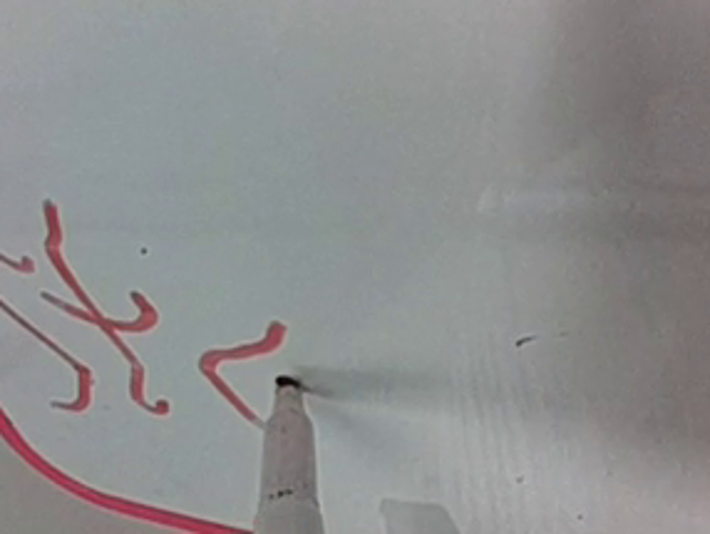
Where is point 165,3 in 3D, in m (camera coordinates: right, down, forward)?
(-0.023, -0.032, 0.099)

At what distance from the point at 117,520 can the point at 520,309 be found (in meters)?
0.16

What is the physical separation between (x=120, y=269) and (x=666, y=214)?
0.09 metres

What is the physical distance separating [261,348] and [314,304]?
18mm

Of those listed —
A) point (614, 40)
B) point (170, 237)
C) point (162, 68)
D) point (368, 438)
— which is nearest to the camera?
point (614, 40)

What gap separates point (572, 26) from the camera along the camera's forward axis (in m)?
0.09

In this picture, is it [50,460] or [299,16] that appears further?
[50,460]

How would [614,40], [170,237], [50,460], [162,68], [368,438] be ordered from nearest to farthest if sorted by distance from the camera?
[614,40], [162,68], [170,237], [368,438], [50,460]

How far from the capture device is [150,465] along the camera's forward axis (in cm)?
18.8

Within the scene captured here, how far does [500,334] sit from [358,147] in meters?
0.04

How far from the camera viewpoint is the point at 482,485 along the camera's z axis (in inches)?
5.94

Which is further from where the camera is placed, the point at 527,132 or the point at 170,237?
the point at 170,237

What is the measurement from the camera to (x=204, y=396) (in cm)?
15.9

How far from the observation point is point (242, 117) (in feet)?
0.36

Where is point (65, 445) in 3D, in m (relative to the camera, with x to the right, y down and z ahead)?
(-0.070, 0.043, 0.196)

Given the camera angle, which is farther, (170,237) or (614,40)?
(170,237)

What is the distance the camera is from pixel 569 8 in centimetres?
8.5

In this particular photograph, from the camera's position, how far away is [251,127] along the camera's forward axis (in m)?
0.11

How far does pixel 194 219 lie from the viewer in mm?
125

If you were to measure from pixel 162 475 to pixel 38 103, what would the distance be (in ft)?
0.33

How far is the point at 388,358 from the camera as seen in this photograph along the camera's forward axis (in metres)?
0.13

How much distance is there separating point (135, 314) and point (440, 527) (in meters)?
0.07

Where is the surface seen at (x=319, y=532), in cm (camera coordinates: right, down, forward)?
(-0.5, 3.6, 11.2)
